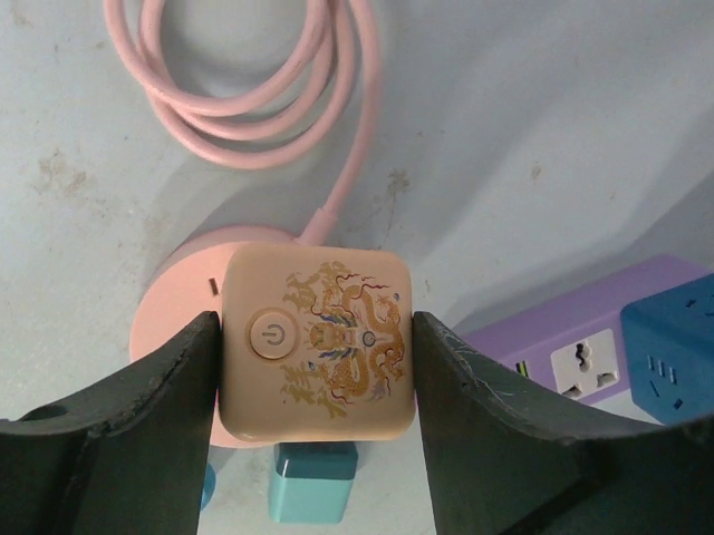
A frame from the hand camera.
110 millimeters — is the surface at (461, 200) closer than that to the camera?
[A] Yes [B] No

B

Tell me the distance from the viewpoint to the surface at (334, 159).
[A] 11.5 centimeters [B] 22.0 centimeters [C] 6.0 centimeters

B

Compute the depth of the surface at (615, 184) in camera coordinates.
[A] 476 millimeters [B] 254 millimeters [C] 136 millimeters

B

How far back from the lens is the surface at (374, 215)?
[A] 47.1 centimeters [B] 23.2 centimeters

B

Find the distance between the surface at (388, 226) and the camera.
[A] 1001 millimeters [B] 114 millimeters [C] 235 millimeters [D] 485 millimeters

C

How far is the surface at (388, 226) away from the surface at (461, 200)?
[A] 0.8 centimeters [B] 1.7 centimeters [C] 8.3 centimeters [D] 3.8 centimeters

D

